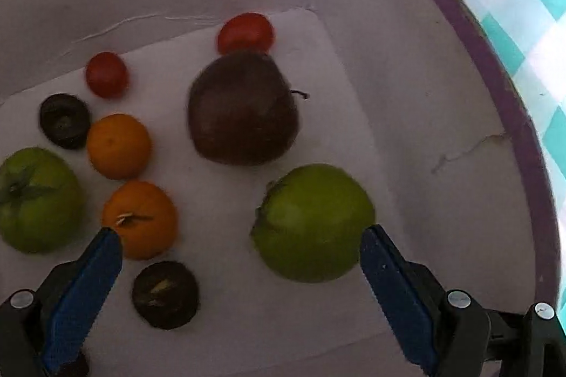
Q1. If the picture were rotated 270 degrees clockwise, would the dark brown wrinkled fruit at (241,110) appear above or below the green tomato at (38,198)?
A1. above

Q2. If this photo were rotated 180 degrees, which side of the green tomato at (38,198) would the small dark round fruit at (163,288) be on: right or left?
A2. left

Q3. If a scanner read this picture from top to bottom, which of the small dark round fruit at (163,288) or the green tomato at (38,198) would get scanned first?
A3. the green tomato

